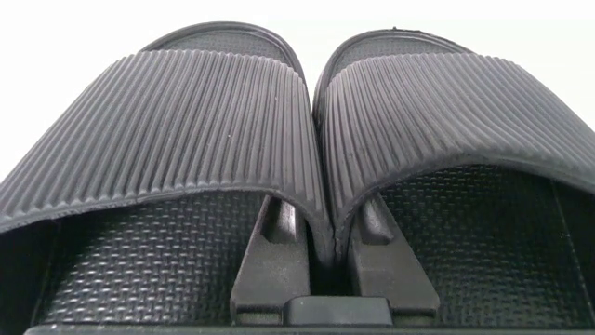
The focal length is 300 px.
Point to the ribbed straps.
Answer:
[186,121]

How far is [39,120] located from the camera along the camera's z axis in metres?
0.23

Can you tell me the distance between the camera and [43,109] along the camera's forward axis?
231 millimetres
